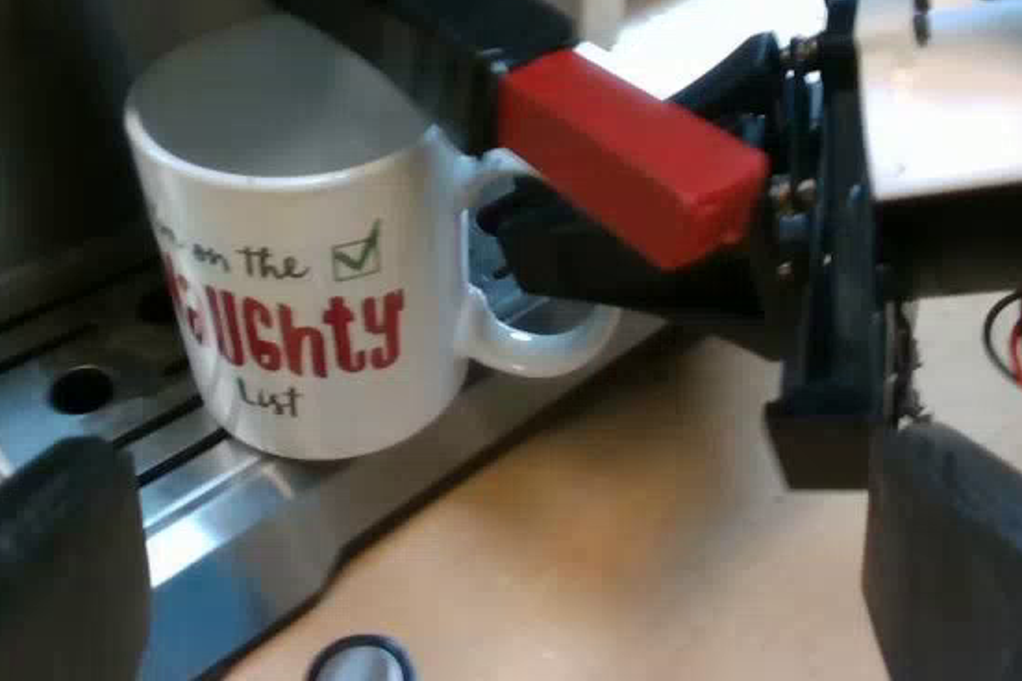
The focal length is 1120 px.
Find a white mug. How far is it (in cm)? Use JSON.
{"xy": [310, 204], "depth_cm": 24.9}
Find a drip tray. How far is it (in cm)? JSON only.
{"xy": [249, 528], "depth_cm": 29.8}
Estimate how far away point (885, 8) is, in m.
0.236
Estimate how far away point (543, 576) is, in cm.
35.0
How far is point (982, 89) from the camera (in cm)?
21.9
